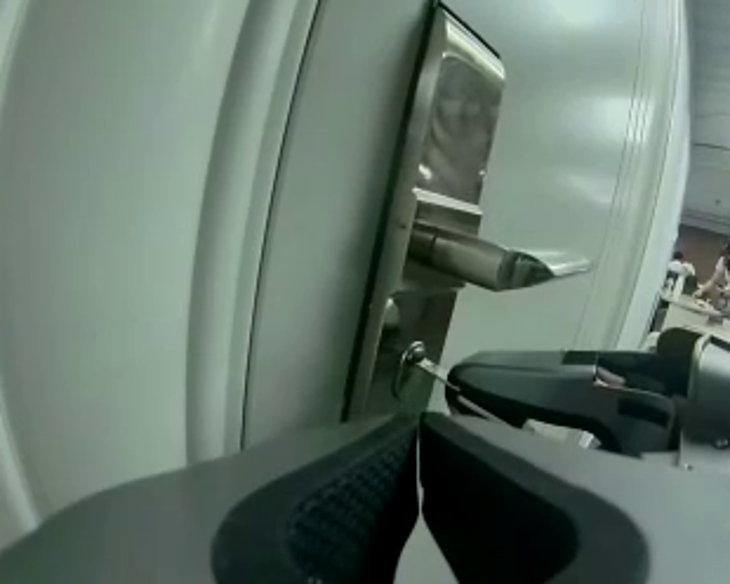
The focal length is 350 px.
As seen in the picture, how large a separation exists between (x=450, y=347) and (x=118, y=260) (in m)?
0.221

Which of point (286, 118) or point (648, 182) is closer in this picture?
point (286, 118)

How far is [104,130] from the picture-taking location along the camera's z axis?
0.076 metres

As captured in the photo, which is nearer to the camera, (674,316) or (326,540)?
(326,540)

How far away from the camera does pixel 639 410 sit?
133 millimetres

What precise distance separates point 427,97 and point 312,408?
0.170m

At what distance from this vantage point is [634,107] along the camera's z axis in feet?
1.475

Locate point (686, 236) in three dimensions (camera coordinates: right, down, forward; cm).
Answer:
(492.2, -72.5, 415.3)

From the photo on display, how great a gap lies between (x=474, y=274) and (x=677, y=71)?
1026 mm

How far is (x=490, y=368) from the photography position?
0.177 metres

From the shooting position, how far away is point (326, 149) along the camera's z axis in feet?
0.464

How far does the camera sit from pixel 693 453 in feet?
0.352

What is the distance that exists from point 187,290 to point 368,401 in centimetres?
11.9

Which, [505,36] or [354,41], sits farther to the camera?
[505,36]

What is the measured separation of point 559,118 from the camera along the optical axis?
271 millimetres

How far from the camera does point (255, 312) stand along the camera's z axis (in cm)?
14.8

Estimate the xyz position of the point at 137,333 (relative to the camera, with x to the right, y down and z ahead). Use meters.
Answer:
(-0.072, 0.014, 0.107)

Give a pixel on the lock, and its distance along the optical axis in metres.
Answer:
[403,359], 0.205 metres
